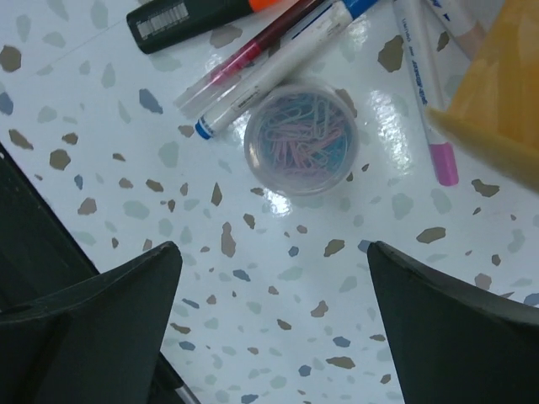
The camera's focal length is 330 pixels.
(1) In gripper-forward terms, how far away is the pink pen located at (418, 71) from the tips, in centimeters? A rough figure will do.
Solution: The forward offset of the pink pen located at (418, 71) from the gripper's fingertips along the tool axis is 10 centimeters.
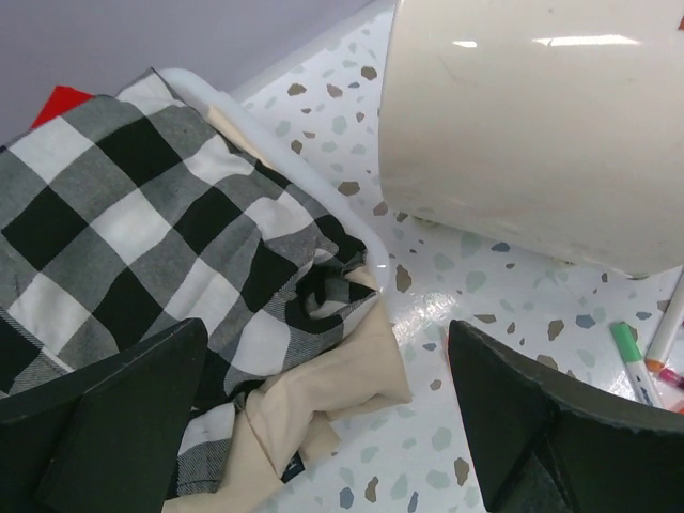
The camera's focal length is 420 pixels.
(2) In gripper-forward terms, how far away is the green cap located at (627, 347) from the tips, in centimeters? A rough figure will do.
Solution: The forward offset of the green cap located at (627, 347) from the gripper's fingertips along the tool axis is 9 centimeters.
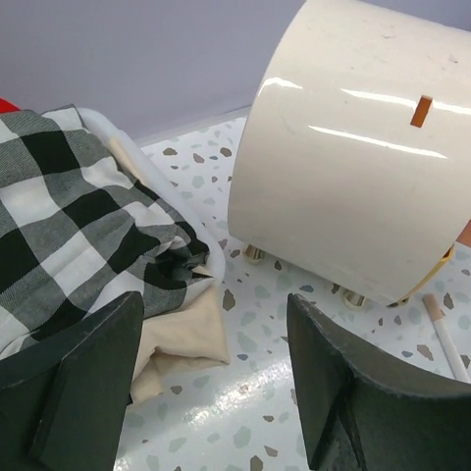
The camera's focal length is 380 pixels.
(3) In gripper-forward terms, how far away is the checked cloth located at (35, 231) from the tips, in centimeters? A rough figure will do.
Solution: The forward offset of the checked cloth located at (35, 231) from the gripper's fingertips along the tool axis is 13 centimeters.
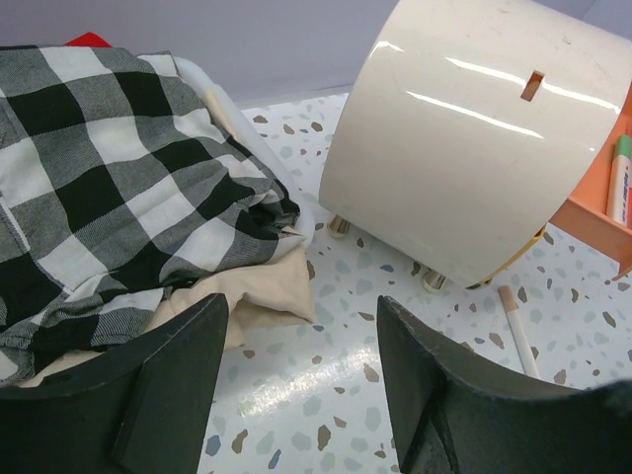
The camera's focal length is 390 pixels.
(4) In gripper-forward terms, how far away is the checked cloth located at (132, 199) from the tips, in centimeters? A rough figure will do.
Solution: The forward offset of the checked cloth located at (132, 199) from the gripper's fingertips along the tool axis is 13 centimeters.
